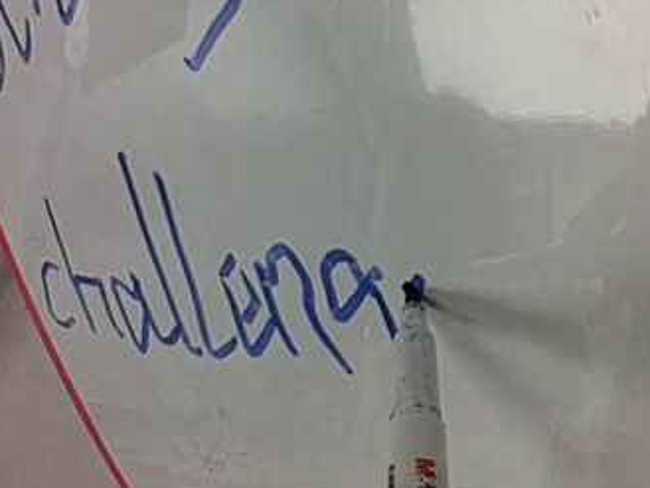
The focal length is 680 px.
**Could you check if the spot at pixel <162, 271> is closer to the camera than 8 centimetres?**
no

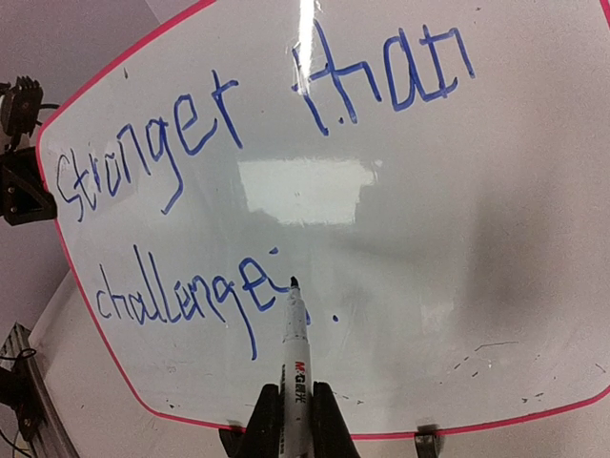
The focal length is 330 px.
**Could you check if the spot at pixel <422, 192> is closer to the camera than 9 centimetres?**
no

